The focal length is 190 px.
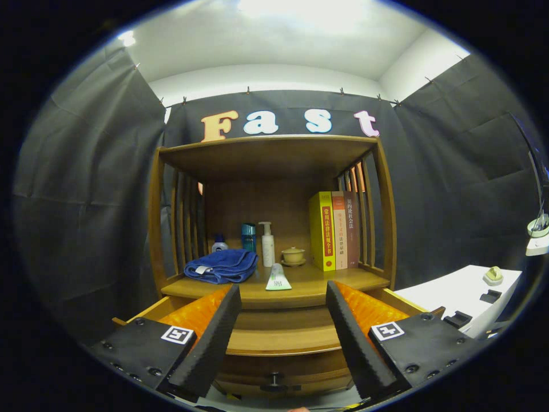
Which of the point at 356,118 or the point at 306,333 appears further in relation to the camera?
the point at 356,118

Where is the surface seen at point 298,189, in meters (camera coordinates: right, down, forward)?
(0.092, -0.076, 0.723)

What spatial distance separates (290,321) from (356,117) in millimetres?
1445

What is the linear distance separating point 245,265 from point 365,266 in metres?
0.353

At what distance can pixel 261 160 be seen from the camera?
546 millimetres

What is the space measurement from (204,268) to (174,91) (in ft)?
6.499

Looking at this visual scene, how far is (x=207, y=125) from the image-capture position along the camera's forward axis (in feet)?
3.647

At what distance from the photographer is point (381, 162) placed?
1.350ft

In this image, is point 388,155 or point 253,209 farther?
point 388,155

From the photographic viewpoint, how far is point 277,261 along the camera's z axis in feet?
2.203

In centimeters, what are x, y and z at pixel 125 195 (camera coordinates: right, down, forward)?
(-79.3, -7.5, 76.1)

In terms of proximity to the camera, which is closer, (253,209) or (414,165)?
(253,209)

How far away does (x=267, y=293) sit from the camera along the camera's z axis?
380 mm

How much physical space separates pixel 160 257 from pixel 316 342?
437 millimetres

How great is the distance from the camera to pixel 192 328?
0.074 m

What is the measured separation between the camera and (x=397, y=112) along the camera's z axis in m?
1.185

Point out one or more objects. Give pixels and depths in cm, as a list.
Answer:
- drawer (283,338): 33.5 cm
- folded blue towel (222,265): 48.6 cm
- countertop (311,284): 41.9 cm
- tube (278,279): 44.9 cm

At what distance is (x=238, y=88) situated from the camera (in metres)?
1.333
